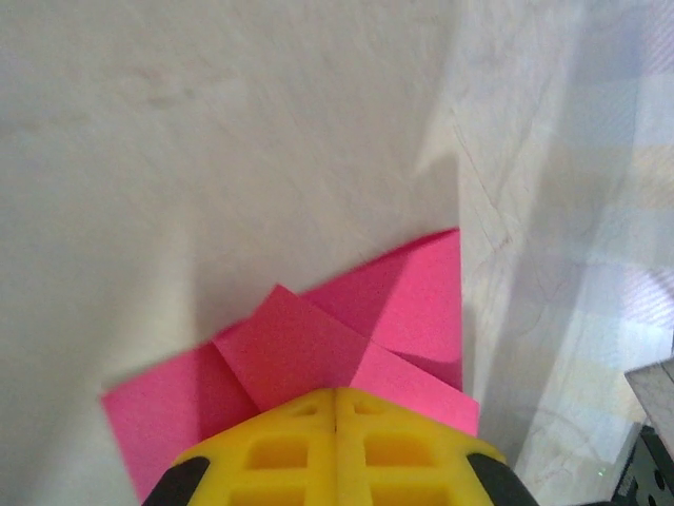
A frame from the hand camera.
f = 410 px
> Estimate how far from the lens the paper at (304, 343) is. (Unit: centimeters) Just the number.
8.5
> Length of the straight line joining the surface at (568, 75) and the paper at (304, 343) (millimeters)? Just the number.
166
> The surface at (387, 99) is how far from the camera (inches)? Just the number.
3.8
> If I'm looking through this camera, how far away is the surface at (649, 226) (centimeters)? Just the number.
33.3
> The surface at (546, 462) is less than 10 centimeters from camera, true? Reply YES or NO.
NO
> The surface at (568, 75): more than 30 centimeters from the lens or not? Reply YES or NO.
NO
